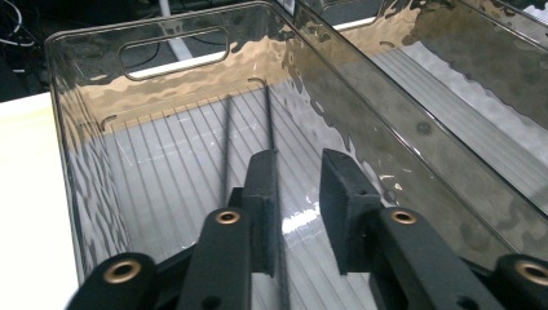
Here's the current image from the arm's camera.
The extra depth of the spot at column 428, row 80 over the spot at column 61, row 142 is 17.7 cm.
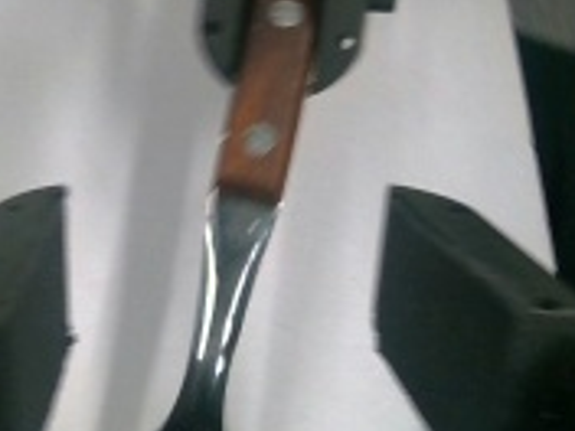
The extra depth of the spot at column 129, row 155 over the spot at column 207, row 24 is 4.6 cm.
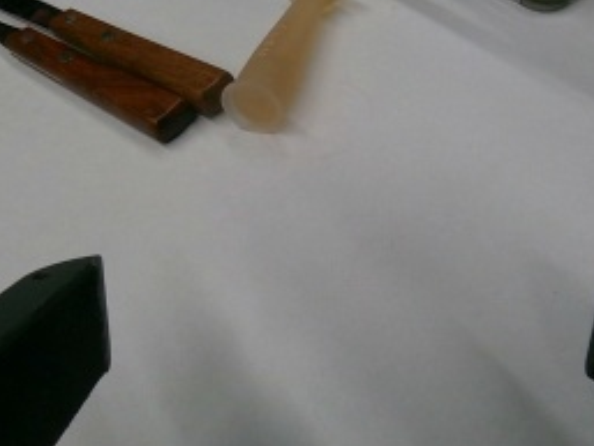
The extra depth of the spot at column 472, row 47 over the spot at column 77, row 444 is 6.6 cm.
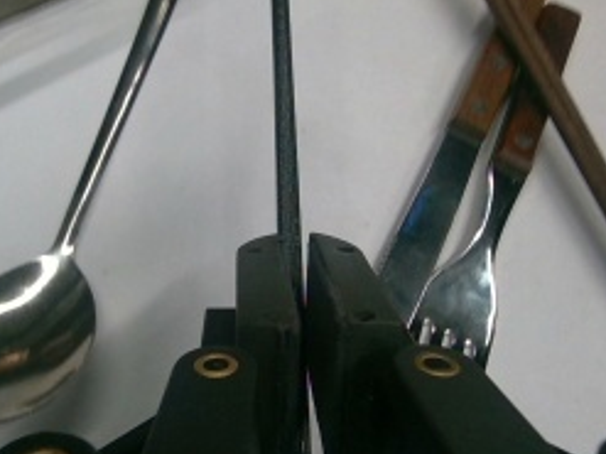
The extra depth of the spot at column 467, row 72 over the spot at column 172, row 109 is 4.3 cm.
